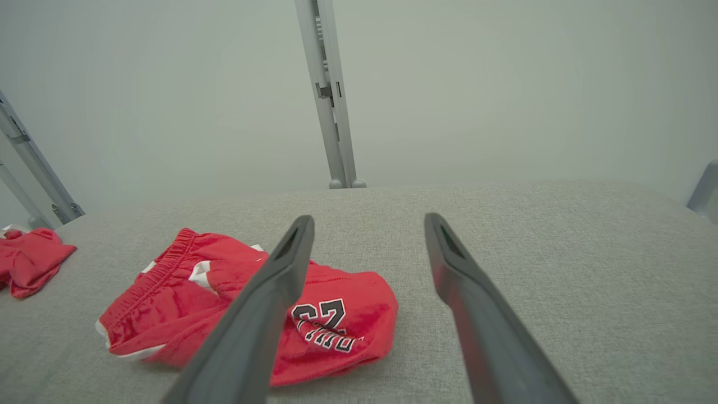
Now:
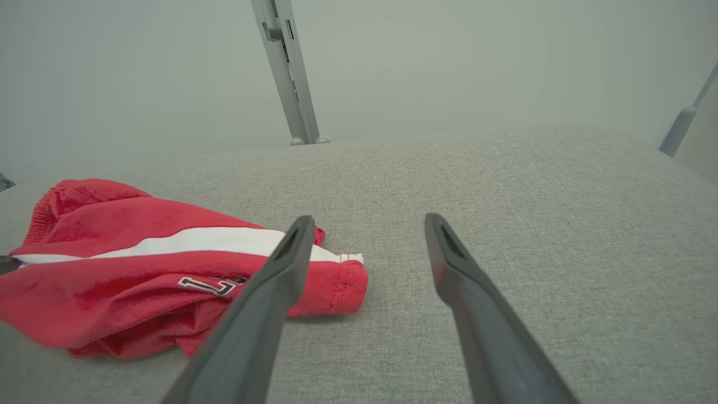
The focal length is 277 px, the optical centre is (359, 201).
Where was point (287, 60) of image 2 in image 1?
[333, 114]
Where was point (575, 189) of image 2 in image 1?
[600, 240]
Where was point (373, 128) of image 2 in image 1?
[407, 173]
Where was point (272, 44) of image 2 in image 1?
[322, 100]
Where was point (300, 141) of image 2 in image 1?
[339, 183]
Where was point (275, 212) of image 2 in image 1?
[334, 248]
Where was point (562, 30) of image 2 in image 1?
[585, 90]
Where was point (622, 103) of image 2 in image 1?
[649, 155]
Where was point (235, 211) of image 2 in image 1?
hidden
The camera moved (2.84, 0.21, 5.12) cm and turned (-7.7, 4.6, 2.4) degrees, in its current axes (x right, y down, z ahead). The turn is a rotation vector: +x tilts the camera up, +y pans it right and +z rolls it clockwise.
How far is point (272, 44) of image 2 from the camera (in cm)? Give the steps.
Same point in image 1: (322, 100)
Lens distortion: small
Without the rotation = (322, 100) rotated by (7.7, -4.6, -2.4) degrees = (291, 56)
Disparity in x = 291 - 272 = 19 px
Pixels from centre = 291 - 359 = -68 px
Depth = (focal length * move right - pixels from centre * move ahead) / disparity = (277 * 2.84 - (-68) * 5.12) / 19 = (786.68 - (-348.16)) / 19 = 1134.84 / 19 = 59.7 cm
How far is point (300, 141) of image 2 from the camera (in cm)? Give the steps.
Same point in image 1: (339, 183)
Lens distortion: small
Without the rotation = (339, 183) rotated by (7.7, -4.6, -2.4) degrees = (314, 146)
Disparity in x = 314 - 300 = 14 px
Pixels from centre = 314 - 359 = -45 px
Depth = (focal length * move right - pixels from centre * move ahead) / disparity = (277 * 2.84 - (-45) * 5.12) / 14 = (786.68 - (-230.4)) / 14 = 1017.08 / 14 = 72.6 cm
